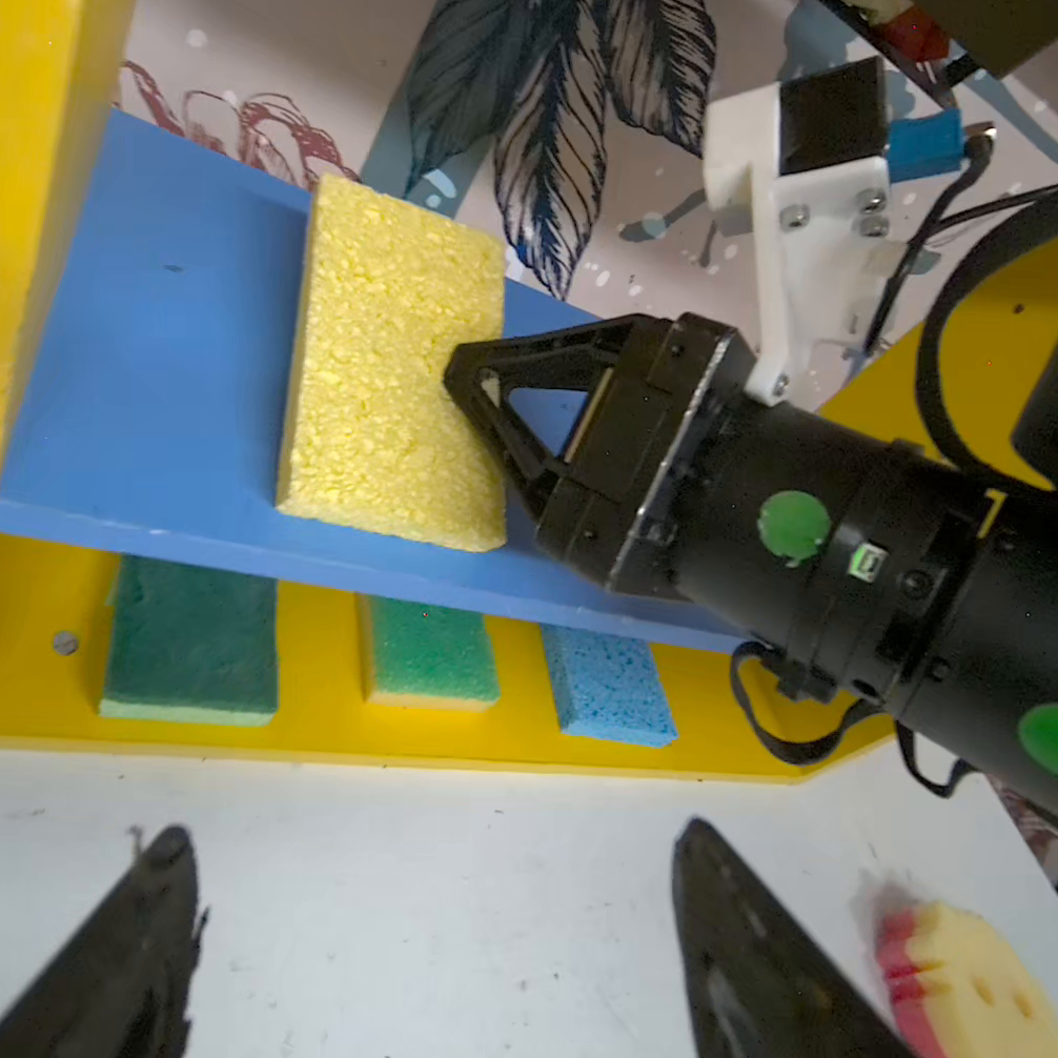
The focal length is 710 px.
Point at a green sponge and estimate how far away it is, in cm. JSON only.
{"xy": [195, 617], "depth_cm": 30.3}
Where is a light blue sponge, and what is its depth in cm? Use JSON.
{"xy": [601, 670], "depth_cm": 41.4}
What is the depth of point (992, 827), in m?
0.572
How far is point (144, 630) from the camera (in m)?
0.289
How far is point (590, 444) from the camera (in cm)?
18.5
